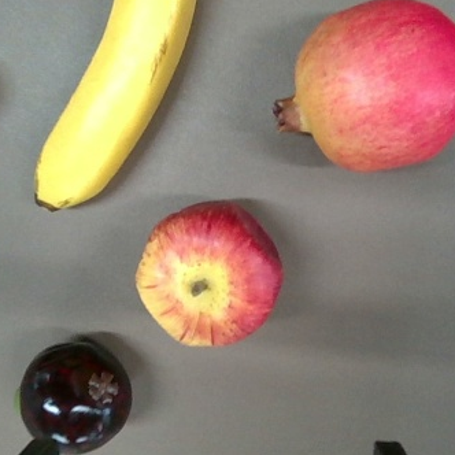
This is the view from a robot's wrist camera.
Operator: If this photo were rotated 90 degrees counterclockwise, would the pinkish-red round fruit near (x=383, y=81) be below or above the long yellow banana?
Robot: above
Operator: If this photo were rotated a full 360 degrees, would the red apple end up to the right or left of the long yellow banana?
Robot: right
Operator: From the camera's view, a person staring at the pinkish-red round fruit near (x=383, y=81) hears 'look at the red apple'. Which way do they turn, left or right?
Robot: left
Operator: Which of the pinkish-red round fruit near (x=383, y=81) or the red apple survives longer if the picture is cropped upward from its bottom?
Robot: the pinkish-red round fruit
Operator: Would a line sliding down from the top of the photo reach the red apple before the pinkish-red round fruit near (x=383, y=81)?
Robot: no
